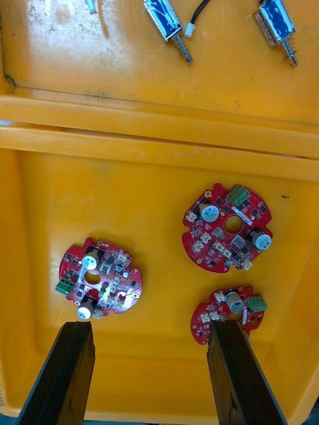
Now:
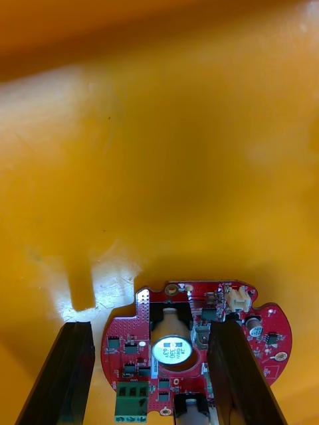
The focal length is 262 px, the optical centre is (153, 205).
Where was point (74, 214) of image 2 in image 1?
[76, 199]
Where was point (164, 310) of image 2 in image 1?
[93, 249]
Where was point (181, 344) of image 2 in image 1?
[93, 261]
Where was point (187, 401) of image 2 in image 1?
[88, 299]
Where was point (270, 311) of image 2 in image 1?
[135, 270]
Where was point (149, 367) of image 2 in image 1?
[78, 275]
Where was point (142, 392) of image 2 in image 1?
[71, 285]
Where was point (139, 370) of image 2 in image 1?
[74, 275]
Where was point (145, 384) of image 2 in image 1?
[73, 283]
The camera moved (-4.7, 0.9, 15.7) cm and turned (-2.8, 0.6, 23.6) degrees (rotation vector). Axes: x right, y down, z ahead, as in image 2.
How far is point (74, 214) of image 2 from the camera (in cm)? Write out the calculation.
In image 1: (76, 199)
Lens distortion: small
With the camera's turn undone = (76, 199) rotated by (2.8, -0.6, -23.6) degrees = (75, 218)
Shift in y = 218 − 214 = 4 px, too small to triangulate
Estimated depth ≈ 9.6 cm
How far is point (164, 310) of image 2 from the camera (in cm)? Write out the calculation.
In image 1: (93, 249)
Lens distortion: small
With the camera's turn undone = (93, 249) rotated by (2.8, -0.6, -23.6) degrees = (111, 257)
Shift in x = 111 − 164 = -53 px
Pixels from centre = 111 − 153 = -42 px
Depth = (focal length × move right − pixels from centre × move ahead) ÷ shift = (262 × (-4.7) − (-42) × 15.7) ÷ (-53) = (-1231.4 − (-659.4)) ÷ (-53) = -572 ÷ (-53) = 10.8 cm
